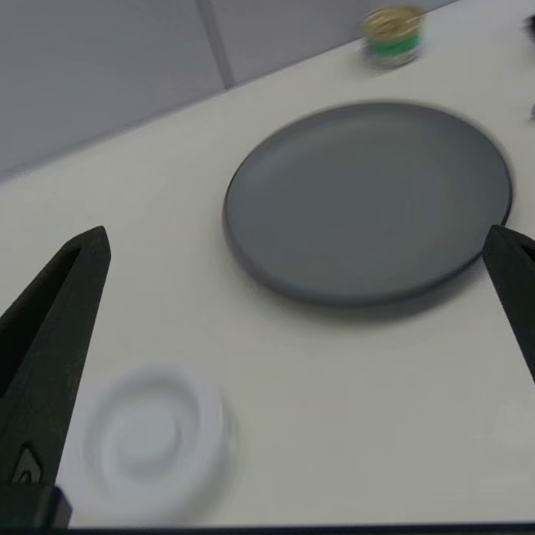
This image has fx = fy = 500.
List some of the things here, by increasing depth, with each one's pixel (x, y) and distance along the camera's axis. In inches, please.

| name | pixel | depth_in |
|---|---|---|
| white round lid | [156, 444] | 11.9 |
| gray round plate | [363, 203] | 15.9 |
| small tin can | [392, 34] | 19.8 |

